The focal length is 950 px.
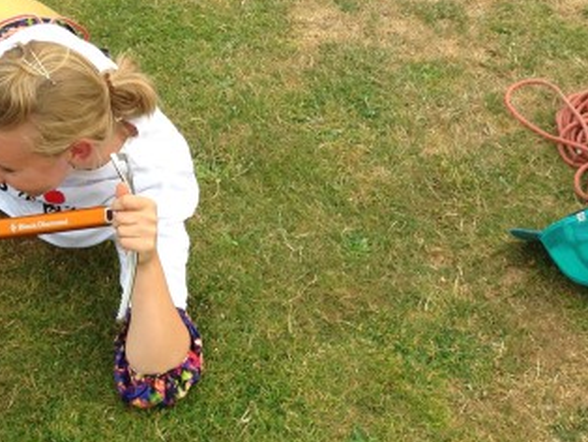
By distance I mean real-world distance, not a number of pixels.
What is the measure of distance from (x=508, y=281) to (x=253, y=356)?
2.65 ft

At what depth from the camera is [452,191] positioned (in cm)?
321

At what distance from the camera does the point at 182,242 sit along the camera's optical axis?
2.78 meters

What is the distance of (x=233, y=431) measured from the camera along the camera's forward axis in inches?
101

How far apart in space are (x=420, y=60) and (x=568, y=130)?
2.38ft

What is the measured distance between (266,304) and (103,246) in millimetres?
595

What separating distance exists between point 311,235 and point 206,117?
2.42ft

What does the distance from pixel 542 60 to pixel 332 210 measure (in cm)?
122

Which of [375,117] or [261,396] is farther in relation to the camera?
[375,117]

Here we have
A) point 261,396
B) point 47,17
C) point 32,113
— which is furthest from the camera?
point 47,17

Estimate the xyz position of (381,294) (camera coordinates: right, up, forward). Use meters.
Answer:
(0.27, -0.22, 2.89)

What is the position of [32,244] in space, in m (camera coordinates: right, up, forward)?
(-0.82, -0.07, 3.13)

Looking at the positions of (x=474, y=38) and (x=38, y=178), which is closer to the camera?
(x=38, y=178)

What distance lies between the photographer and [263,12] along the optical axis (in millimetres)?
4067

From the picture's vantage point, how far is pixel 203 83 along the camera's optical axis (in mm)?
3716

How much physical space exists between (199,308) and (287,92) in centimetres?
109

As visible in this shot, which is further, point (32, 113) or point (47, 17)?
point (47, 17)

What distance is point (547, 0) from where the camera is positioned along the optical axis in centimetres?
409

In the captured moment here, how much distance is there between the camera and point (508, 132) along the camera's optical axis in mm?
3425

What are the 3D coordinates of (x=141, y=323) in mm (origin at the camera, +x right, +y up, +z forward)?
(-384, -258, 2508)

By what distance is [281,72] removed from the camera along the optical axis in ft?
12.3

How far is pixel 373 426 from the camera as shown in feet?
8.40

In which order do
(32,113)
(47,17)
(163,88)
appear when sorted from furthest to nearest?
(163,88) → (47,17) → (32,113)
